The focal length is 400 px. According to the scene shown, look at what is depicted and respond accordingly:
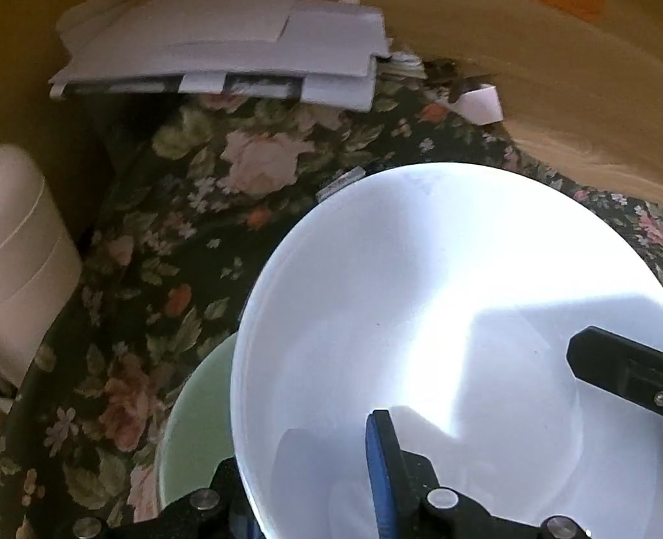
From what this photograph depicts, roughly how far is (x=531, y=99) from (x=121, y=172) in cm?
39.9

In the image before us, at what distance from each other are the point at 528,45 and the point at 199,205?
1.143 feet

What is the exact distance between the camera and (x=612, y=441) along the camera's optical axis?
106 mm

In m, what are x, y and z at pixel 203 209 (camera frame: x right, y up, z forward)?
(-0.094, 0.046, 0.282)

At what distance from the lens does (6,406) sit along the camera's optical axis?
0.579 ft

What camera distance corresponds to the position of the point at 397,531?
0.215 ft

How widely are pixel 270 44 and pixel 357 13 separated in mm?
86

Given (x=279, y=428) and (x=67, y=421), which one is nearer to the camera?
(x=279, y=428)

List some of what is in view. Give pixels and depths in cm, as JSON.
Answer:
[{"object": "white bowl", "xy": [457, 327], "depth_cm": 14.0}, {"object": "pale green bowl", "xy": [199, 463], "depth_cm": 11.5}]

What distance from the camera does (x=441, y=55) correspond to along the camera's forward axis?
34.5 cm

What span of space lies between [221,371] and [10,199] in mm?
118

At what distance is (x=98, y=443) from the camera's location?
0.592 ft

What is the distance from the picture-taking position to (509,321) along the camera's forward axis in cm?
14.0

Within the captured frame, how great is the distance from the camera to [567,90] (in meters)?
0.35

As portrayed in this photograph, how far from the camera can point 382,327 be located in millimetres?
135

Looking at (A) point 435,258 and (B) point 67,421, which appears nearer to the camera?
(A) point 435,258

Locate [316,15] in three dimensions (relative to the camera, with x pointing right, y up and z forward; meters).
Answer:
(-0.010, 0.184, 0.244)

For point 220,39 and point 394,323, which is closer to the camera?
point 394,323
